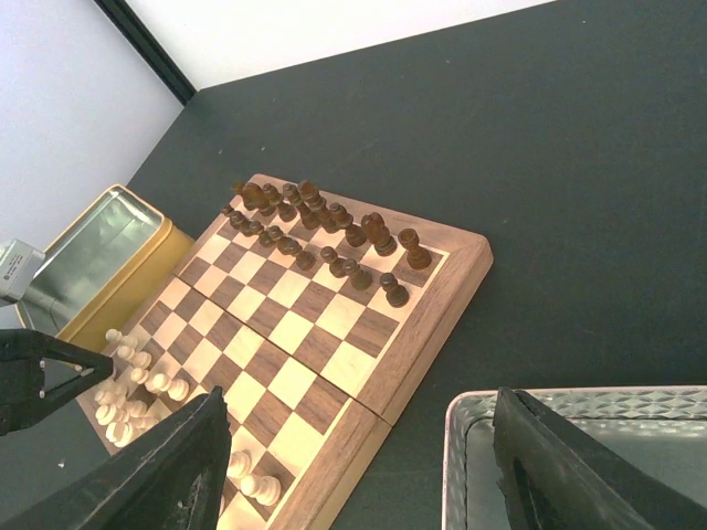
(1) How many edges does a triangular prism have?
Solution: Nine edges
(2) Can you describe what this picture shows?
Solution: A wooden chess set sits on a dark tabletop between a yellow-sided tin and a silvery metal tray, with black robot gripper parts reaching into view.
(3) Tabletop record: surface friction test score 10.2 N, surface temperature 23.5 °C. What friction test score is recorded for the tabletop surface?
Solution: The recorded friction test score is 10.2 N.
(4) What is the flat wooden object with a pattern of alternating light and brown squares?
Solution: It is a wooden chessboard.
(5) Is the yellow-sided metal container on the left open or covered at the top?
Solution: It is open at the top.
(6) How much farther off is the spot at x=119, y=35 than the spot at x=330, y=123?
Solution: 8.3 in
